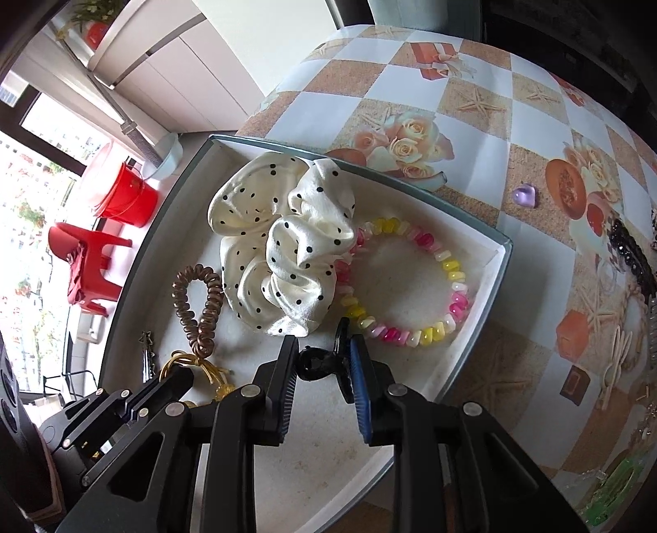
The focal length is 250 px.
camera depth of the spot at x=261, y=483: 12.6 cm
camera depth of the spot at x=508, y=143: 12.8 cm
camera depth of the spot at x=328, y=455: 12.1 cm
